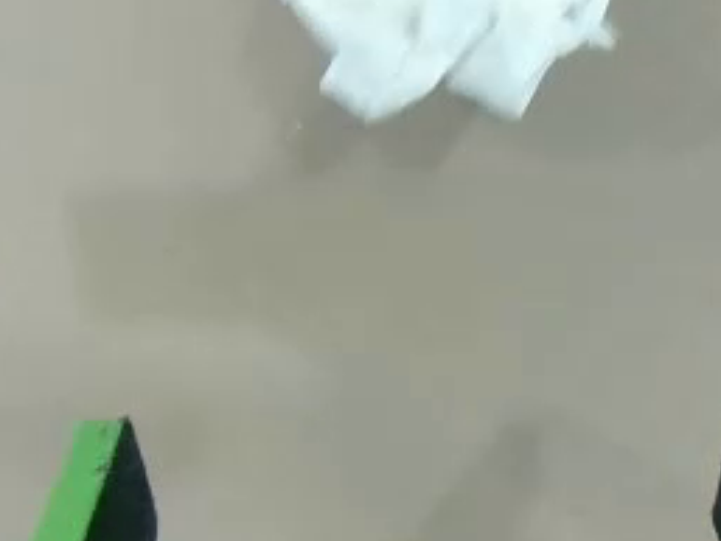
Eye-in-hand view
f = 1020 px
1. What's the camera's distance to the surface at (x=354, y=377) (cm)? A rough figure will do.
Approximately 21 centimeters
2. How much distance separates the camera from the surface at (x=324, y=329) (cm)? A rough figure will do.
Approximately 21 centimeters
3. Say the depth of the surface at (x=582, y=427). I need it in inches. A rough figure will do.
Approximately 8 inches
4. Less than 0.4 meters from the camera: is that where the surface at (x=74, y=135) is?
Yes
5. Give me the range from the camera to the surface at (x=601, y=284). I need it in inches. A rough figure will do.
Approximately 8 inches
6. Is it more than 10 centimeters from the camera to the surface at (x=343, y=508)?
Yes
